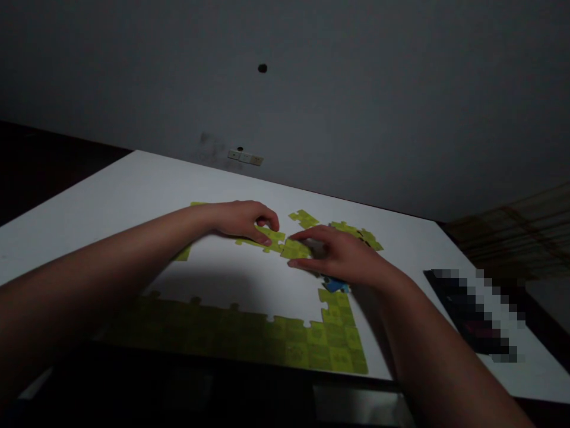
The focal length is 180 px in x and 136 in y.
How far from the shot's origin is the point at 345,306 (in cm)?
30.7

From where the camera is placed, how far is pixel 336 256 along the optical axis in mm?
294

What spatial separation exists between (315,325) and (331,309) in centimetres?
4.1

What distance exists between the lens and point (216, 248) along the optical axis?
11.61 inches

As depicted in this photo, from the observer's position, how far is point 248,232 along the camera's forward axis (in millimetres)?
288

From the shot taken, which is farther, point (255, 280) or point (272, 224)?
point (272, 224)

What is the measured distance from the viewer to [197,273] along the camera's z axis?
0.25 meters

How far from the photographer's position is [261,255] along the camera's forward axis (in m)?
0.31

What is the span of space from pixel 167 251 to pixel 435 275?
0.50 metres

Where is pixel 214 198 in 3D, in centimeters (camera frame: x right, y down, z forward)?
(-14.9, -4.2, 36.6)

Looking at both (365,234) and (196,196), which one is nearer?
(196,196)

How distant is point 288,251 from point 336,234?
0.09 meters

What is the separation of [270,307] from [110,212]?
31.9 centimetres

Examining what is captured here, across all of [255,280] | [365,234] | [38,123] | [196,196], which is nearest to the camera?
[255,280]

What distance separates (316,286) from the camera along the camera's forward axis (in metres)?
0.31

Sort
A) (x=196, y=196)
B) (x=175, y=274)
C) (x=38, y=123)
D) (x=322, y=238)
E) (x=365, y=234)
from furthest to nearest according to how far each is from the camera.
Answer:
(x=38, y=123)
(x=365, y=234)
(x=196, y=196)
(x=322, y=238)
(x=175, y=274)

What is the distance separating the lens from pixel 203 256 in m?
0.28

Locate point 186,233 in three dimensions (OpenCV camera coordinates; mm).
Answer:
(-122, 32, 211)

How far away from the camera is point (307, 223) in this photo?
0.42 m

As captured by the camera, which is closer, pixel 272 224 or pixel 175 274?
pixel 175 274

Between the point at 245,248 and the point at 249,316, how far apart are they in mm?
125

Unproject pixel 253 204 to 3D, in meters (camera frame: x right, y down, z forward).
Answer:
(-0.053, -0.021, 0.294)

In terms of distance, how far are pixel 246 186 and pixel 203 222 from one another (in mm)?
222
